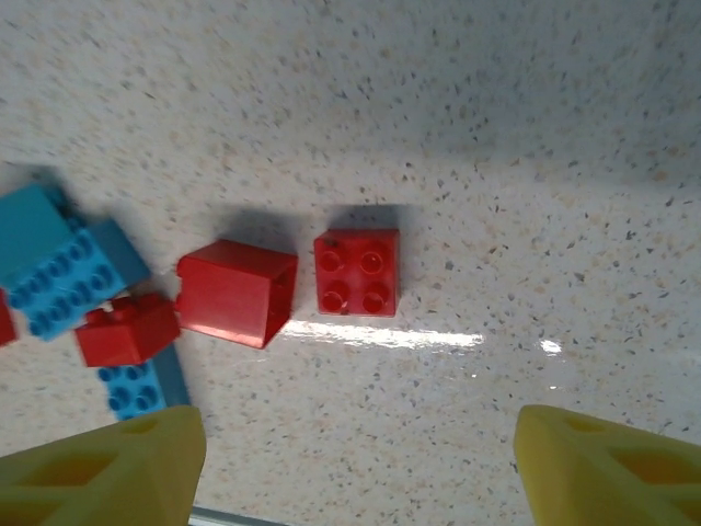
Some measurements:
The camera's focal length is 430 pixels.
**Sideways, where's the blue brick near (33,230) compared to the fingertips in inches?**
Left 6 in

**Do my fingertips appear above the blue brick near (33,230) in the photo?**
No

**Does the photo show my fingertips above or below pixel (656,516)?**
Above

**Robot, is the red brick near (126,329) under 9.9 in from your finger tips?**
Yes

